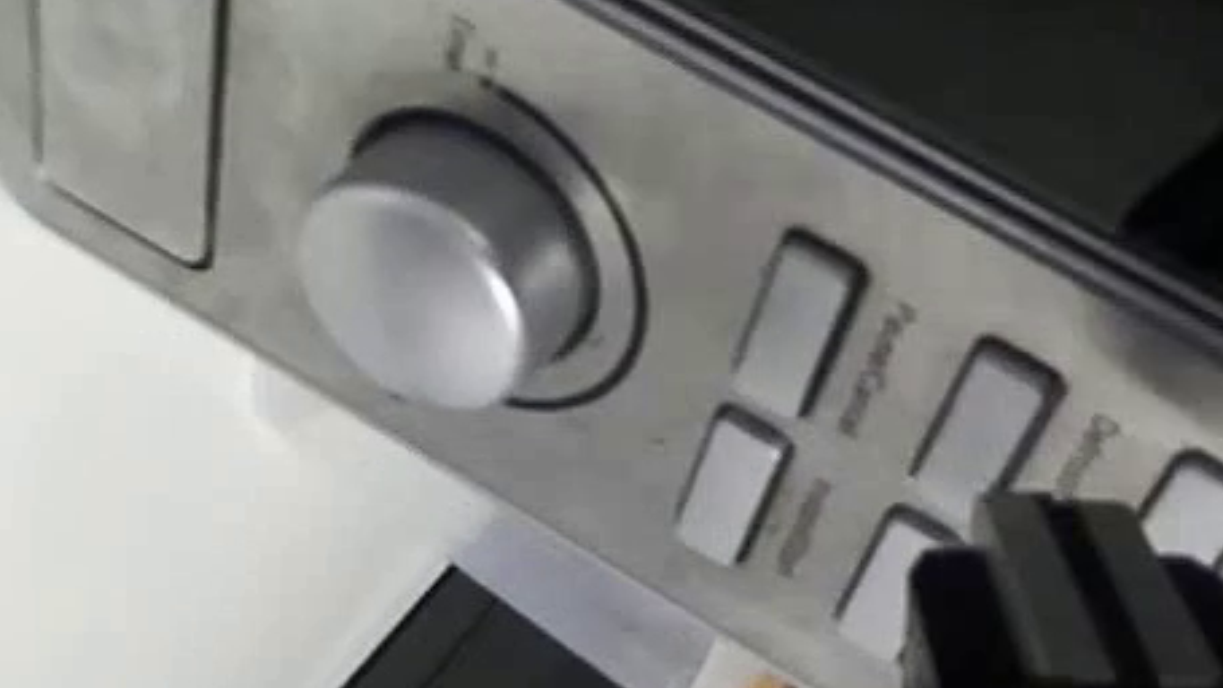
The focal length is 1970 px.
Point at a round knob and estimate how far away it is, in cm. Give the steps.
Position in the image: (447, 264)
Opposite edges: (340, 171), (552, 362)
Size in pixels = √((552 − 340)² + (362 − 171)²) = 285 px
True size ≈ 2.9 cm
Distance = focal length × true size ÷ size in pixels = 1970 × 2.9 ÷ 285 = 20.0 cm
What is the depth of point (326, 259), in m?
0.210
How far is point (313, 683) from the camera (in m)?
0.622
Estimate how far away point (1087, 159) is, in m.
0.171
